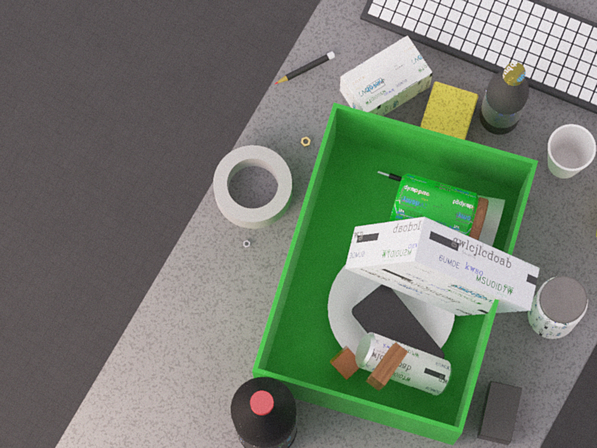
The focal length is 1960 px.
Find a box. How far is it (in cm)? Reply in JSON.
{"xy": [442, 266], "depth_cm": 265.4}
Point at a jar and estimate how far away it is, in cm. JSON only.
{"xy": [557, 307], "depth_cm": 274.5}
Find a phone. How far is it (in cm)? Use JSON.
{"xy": [393, 321], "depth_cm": 284.7}
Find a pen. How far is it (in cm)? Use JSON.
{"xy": [307, 67], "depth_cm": 295.7}
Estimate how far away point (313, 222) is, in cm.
291.4
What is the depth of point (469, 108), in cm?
291.0
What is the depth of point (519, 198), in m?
2.853
